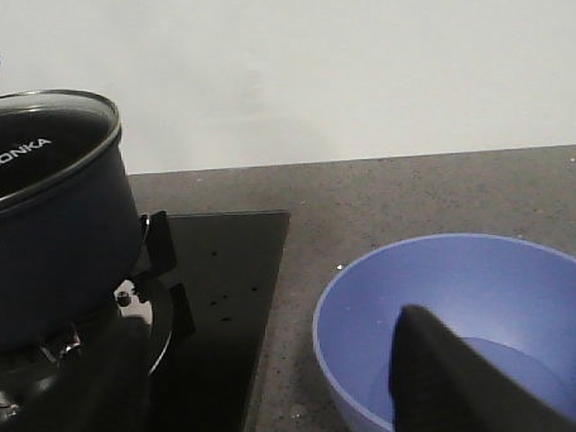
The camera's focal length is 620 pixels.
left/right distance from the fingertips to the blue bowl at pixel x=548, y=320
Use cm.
Right 15.0 centimetres
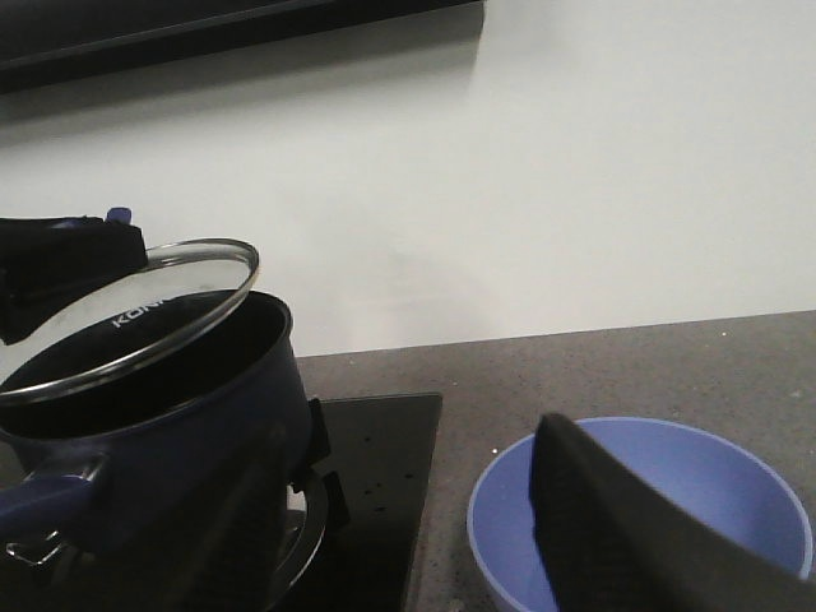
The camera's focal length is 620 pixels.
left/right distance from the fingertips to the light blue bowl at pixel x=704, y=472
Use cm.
Right 15.6 centimetres
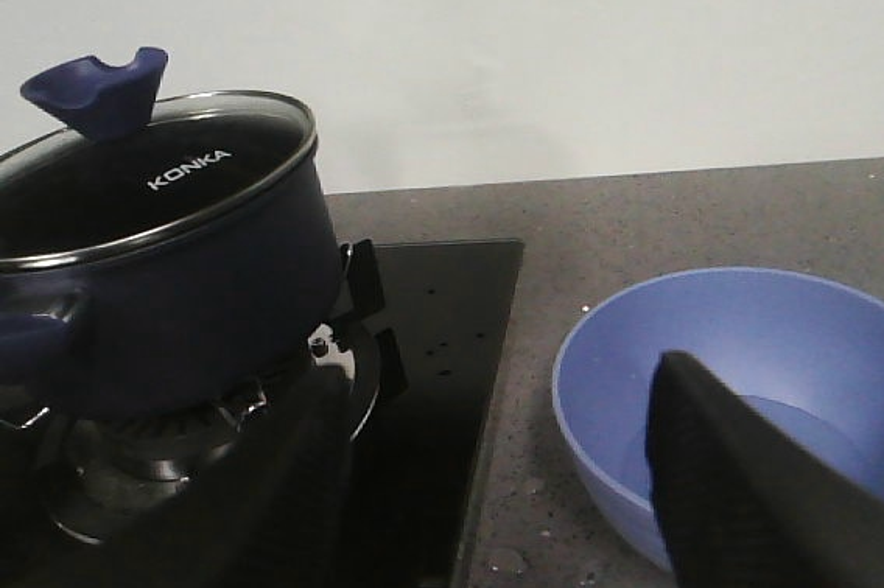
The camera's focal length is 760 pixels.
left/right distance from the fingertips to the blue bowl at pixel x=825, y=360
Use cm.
Right 14.5 centimetres
